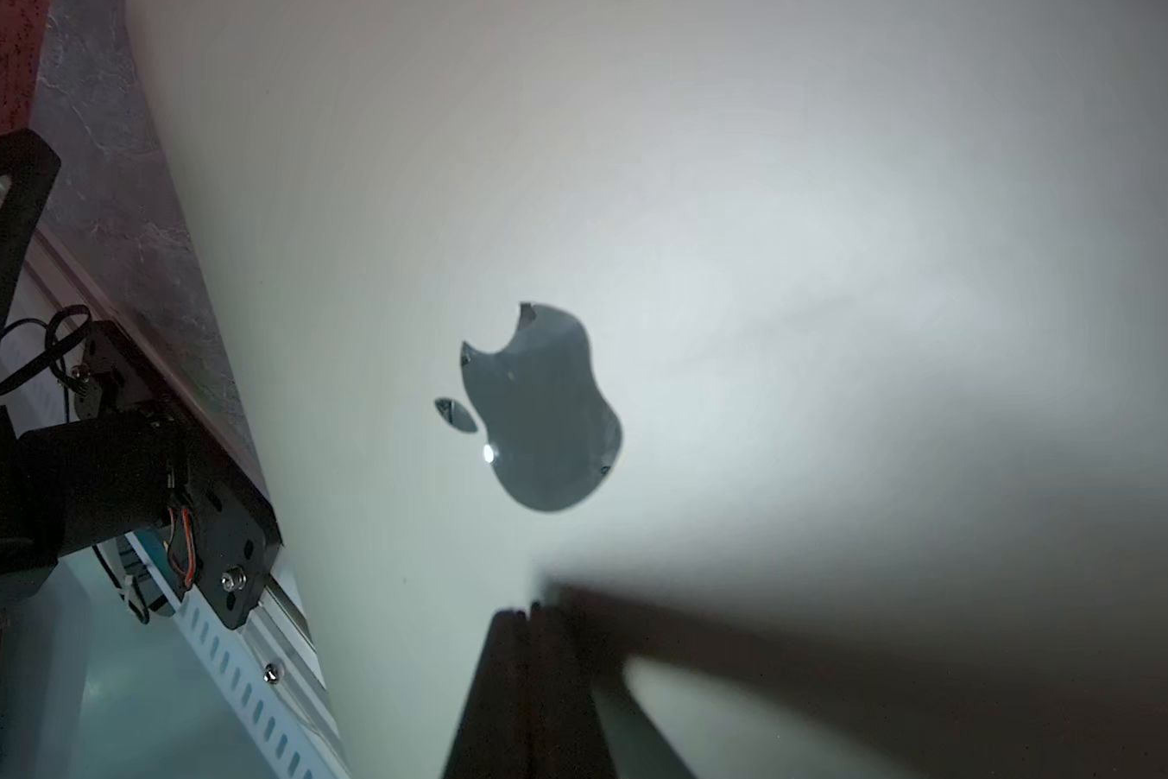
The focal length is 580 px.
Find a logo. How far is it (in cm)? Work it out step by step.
Pixel: (542, 421)
Opposite edges: (495, 350), (604, 478)
Span in pixels = √((604 - 495)² + (478 - 350)²) = 168 px
True span ≈ 2.5 cm
Distance from the camera = focal length · true span / span in pixels = 580 · 2.5 / 168 = 8.6 cm
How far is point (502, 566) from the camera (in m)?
0.10
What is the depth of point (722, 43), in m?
0.07
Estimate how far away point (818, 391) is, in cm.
6.3
